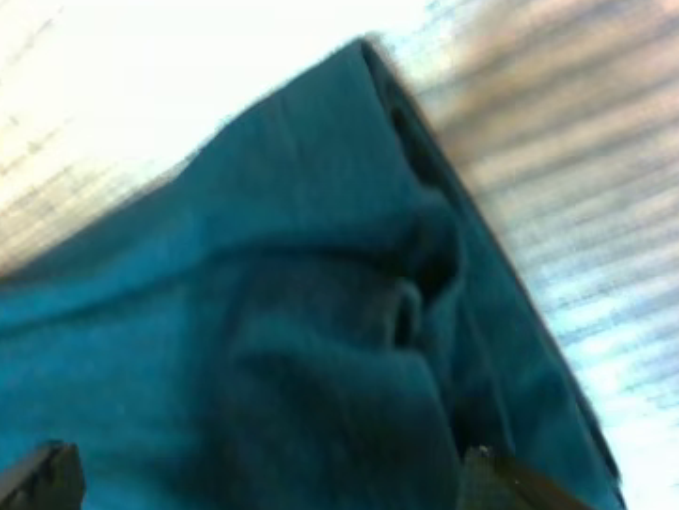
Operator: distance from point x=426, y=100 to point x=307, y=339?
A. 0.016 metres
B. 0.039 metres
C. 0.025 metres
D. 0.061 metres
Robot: D. 0.061 metres
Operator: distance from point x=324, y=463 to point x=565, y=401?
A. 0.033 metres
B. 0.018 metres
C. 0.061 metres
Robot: C. 0.061 metres
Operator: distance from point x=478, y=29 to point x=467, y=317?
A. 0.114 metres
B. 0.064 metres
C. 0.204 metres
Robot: B. 0.064 metres
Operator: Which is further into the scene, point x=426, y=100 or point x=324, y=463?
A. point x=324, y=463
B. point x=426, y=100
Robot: A. point x=324, y=463
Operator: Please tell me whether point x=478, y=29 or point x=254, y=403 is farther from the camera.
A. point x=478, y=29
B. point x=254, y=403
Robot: B. point x=254, y=403
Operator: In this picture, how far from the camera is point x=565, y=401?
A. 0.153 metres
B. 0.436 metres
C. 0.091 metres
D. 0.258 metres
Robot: A. 0.153 metres
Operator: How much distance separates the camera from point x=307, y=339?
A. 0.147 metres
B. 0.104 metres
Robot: A. 0.147 metres
